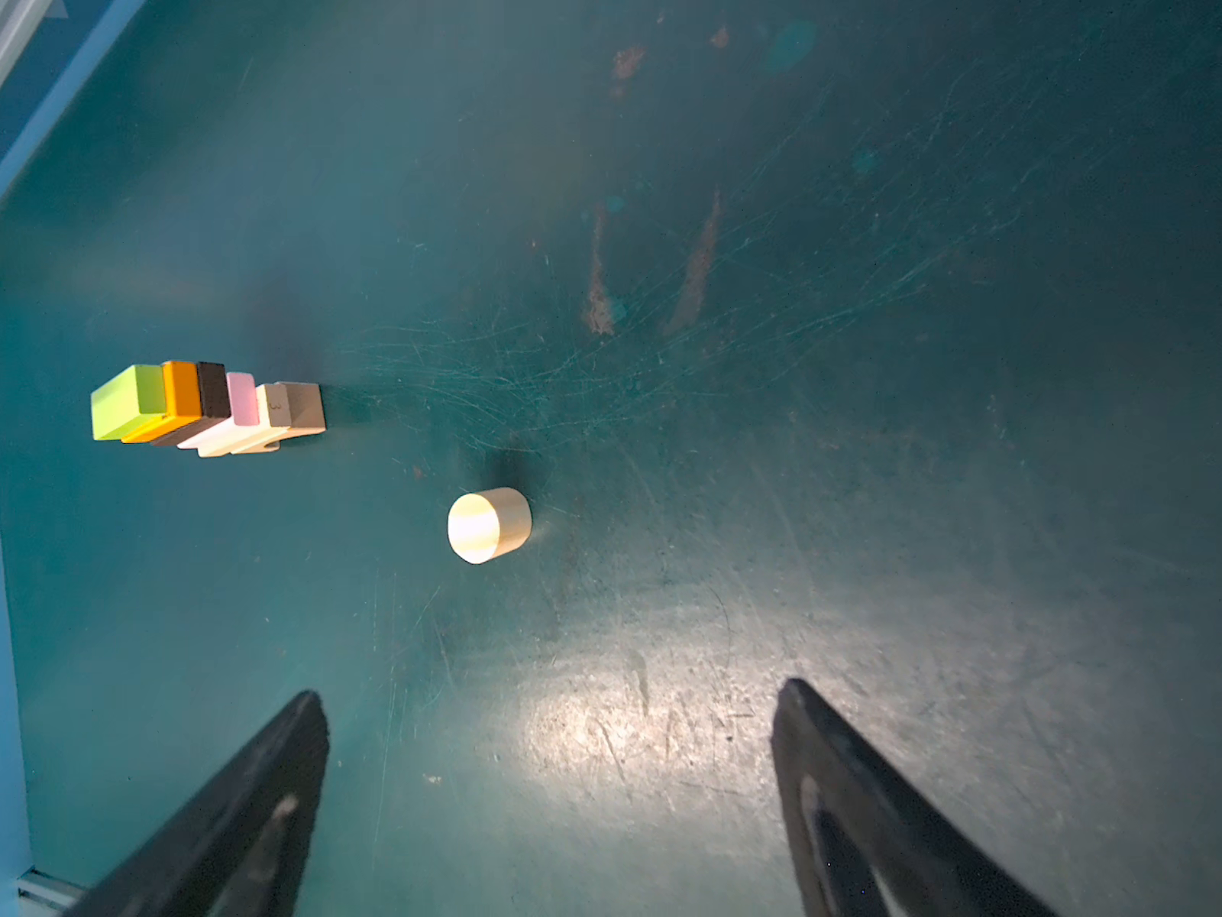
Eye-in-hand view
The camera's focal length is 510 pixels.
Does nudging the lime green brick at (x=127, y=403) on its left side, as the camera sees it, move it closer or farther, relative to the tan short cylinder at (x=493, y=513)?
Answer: closer
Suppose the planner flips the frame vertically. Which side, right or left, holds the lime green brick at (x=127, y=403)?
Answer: left
